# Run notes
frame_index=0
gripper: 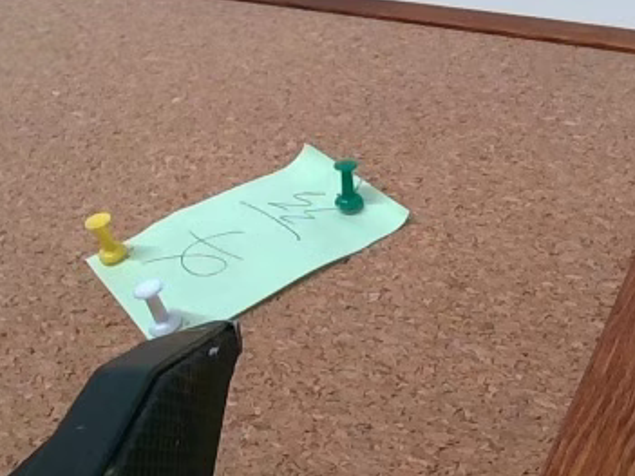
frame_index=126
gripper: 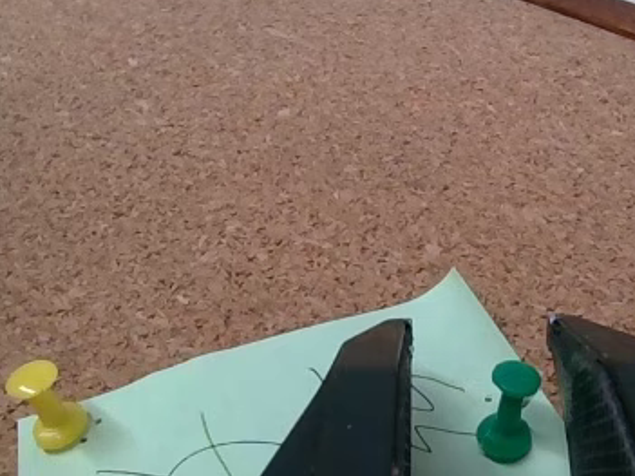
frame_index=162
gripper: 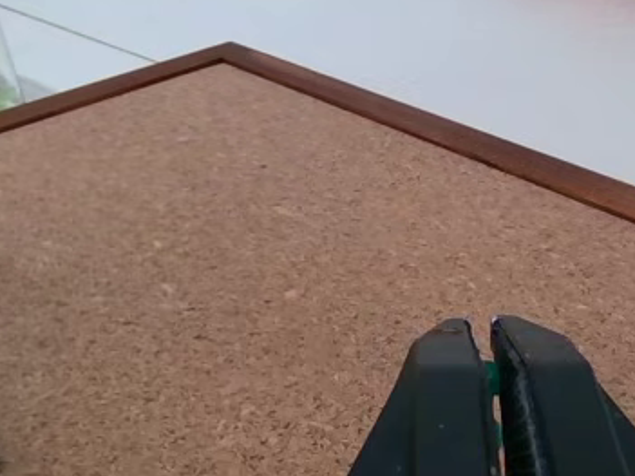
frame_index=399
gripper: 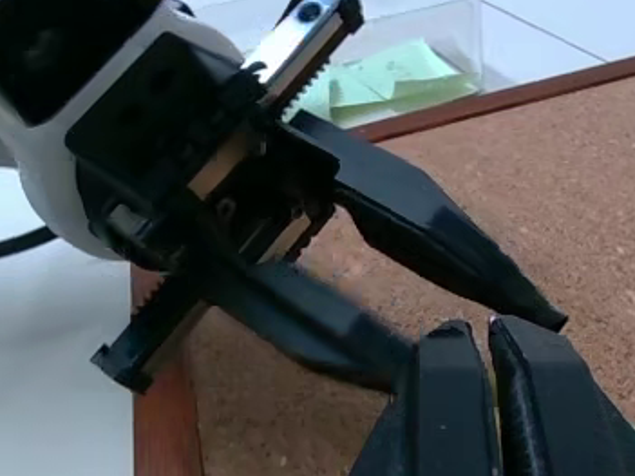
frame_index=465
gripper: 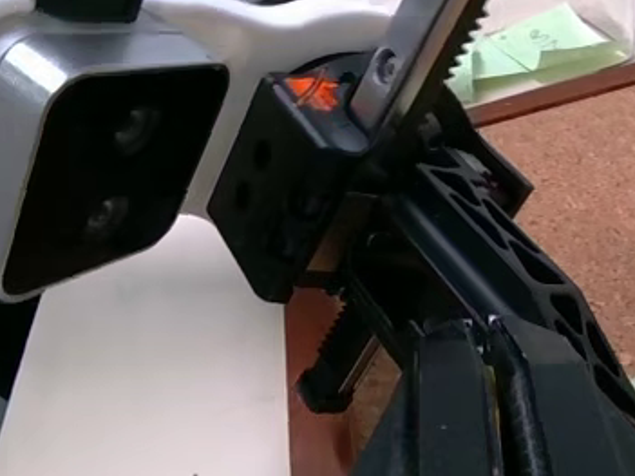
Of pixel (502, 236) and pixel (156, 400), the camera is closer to pixel (502, 236).
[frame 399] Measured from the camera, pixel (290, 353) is 0.14 m away.
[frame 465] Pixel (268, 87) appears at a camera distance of 0.13 m.
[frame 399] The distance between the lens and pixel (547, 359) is 0.08 m.
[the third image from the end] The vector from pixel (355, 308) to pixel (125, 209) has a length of 0.10 m.
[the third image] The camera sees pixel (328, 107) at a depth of 0.31 m.
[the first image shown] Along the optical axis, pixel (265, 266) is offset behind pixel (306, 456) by 0.05 m.
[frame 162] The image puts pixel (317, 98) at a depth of 0.32 m.
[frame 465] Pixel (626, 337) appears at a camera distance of 0.19 m.
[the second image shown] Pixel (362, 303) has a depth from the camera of 0.12 m.
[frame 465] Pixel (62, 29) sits 0.10 m from the camera.
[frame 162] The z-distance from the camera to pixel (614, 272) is 0.19 m.
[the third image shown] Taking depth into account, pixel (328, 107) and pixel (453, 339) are 0.23 m apart.
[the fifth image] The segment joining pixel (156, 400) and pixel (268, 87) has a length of 0.15 m.
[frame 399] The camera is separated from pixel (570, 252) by 0.24 m.
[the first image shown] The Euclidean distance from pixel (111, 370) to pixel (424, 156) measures 0.15 m.
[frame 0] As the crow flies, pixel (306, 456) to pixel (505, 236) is 0.08 m.
